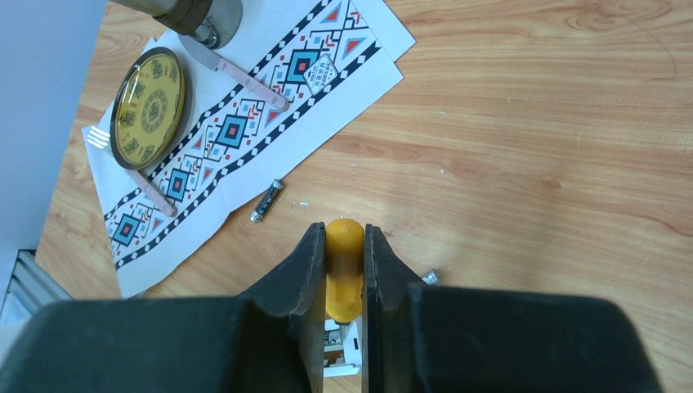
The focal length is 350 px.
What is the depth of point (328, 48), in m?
0.299
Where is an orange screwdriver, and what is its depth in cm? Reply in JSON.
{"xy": [344, 274], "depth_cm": 13.0}
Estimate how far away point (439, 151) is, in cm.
23.4
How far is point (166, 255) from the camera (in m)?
0.371
